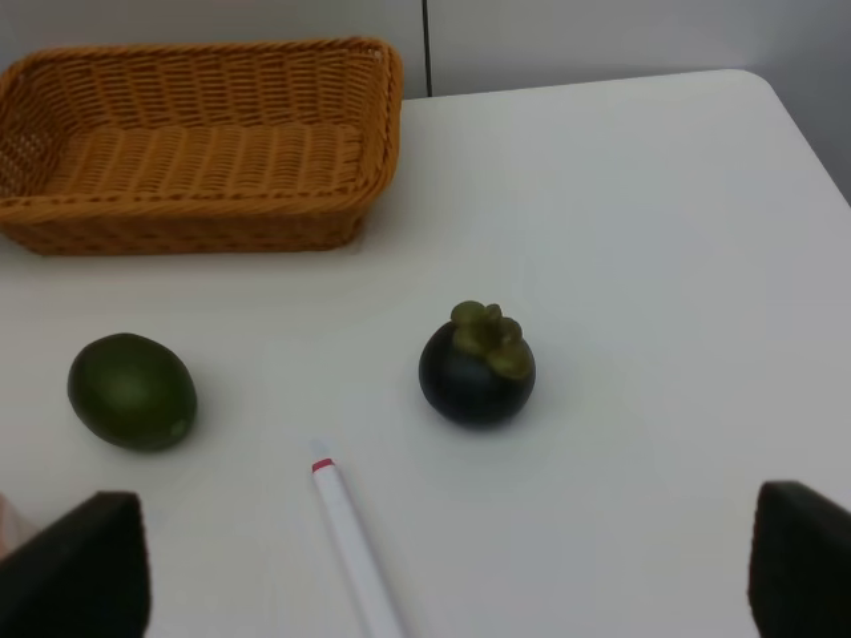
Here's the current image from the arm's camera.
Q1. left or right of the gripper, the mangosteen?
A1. Right

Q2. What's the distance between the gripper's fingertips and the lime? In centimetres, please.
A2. 32 cm

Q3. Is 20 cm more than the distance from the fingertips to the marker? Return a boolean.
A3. False

